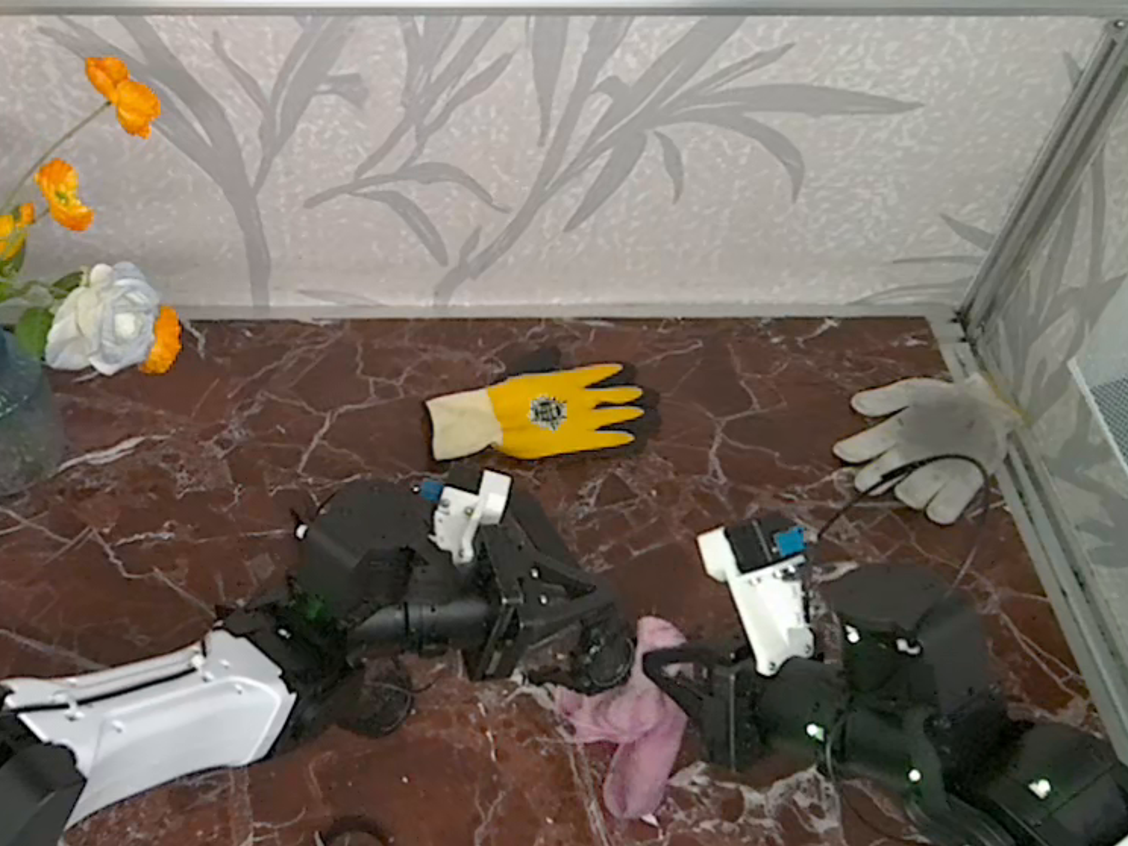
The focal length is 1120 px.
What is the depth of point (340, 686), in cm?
66.8
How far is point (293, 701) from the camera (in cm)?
63.4
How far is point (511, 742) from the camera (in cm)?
92.5
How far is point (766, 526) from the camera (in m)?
0.666
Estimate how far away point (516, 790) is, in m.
0.896
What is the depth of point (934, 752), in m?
0.564
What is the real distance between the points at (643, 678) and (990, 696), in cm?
23.1
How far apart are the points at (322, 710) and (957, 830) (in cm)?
33.7
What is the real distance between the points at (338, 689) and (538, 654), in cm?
15.8
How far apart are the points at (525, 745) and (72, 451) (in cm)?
53.0
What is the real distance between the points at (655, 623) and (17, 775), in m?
0.448
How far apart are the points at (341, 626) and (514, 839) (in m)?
0.321
